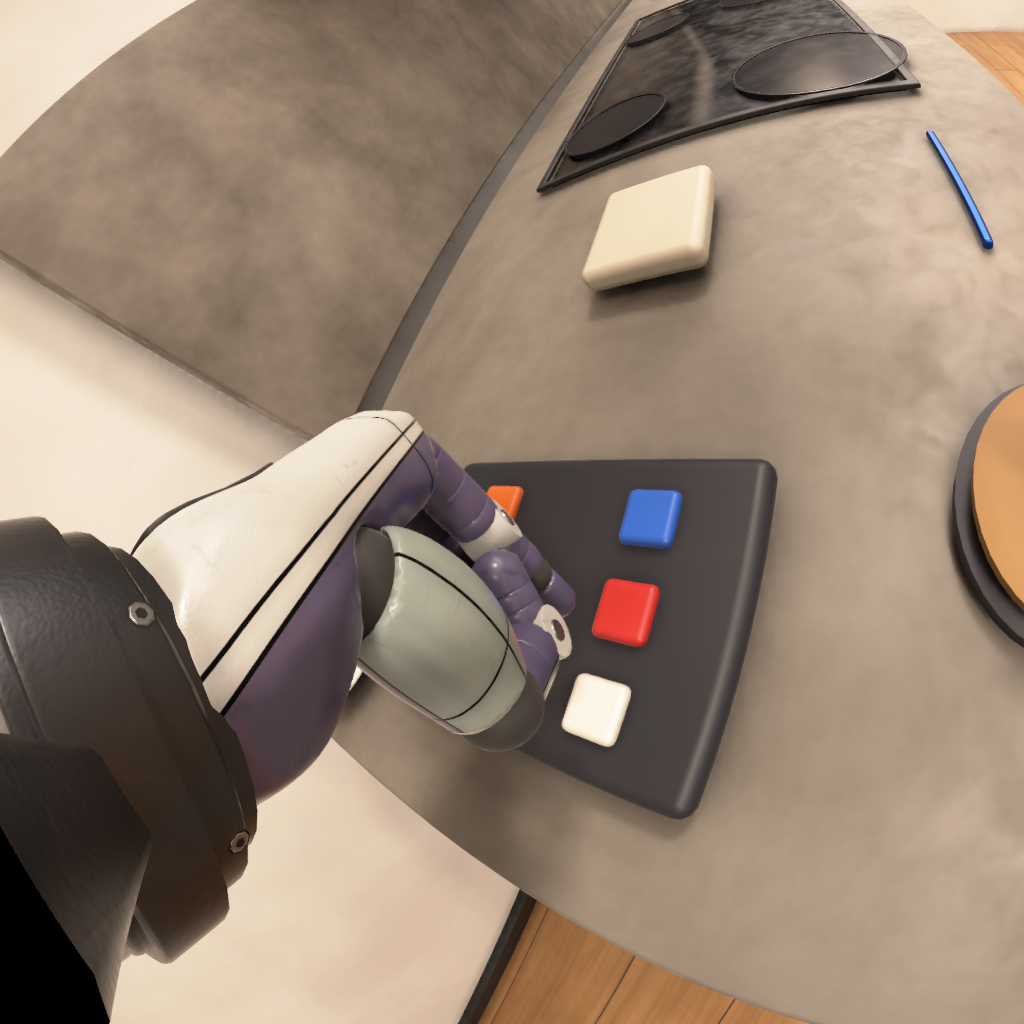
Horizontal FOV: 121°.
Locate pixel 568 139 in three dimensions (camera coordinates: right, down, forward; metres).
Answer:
(0.079, -0.521, 0.533)

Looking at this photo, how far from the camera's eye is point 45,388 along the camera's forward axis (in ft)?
1.167

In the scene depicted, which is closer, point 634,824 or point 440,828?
point 634,824

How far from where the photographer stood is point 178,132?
36.2cm

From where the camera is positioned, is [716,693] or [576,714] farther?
[576,714]

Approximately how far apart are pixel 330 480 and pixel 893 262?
1.036 feet

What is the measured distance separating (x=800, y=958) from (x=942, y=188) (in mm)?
437

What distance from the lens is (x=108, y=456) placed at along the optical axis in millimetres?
424

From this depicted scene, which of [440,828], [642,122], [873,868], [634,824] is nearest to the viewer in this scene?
[873,868]

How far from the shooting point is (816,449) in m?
0.201

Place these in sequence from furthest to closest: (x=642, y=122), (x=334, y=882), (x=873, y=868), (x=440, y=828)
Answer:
(x=334, y=882) > (x=642, y=122) > (x=440, y=828) > (x=873, y=868)

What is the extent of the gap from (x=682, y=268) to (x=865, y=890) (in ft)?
1.169

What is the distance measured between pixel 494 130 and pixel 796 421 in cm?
87.8

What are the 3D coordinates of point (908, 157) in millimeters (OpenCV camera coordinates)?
(293, -262, 200)

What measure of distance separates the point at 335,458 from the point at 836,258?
30.9cm

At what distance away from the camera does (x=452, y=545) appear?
162 millimetres

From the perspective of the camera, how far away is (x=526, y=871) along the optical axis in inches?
8.04

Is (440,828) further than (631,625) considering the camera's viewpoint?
Yes

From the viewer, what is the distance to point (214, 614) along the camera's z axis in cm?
5.2

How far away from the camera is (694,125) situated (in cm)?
36.0

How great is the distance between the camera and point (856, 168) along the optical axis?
0.754 ft

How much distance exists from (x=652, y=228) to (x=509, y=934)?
1.491 metres

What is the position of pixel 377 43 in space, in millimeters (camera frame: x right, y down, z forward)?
(-229, -799, 524)
